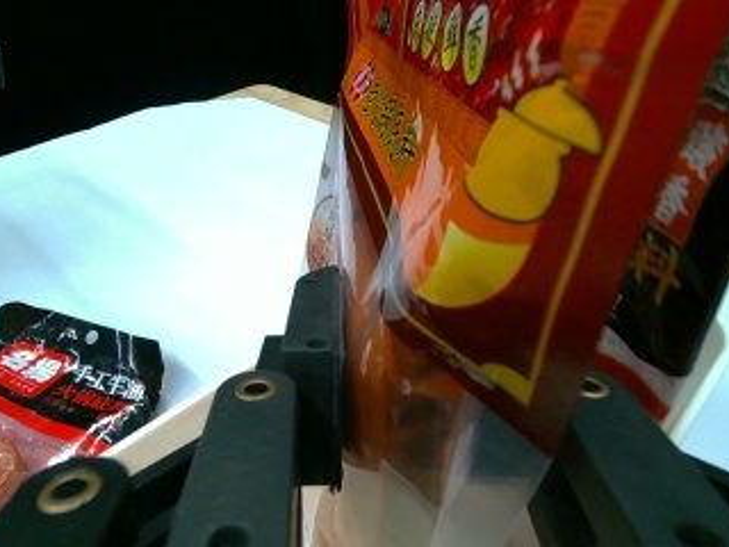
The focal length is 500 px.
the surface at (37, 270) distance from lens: 0.35 m.
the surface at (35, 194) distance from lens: 0.43 m.
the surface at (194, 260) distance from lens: 0.36 m.
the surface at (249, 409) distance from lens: 0.07 m.
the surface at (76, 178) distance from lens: 0.46 m.
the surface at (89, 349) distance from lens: 0.27 m.
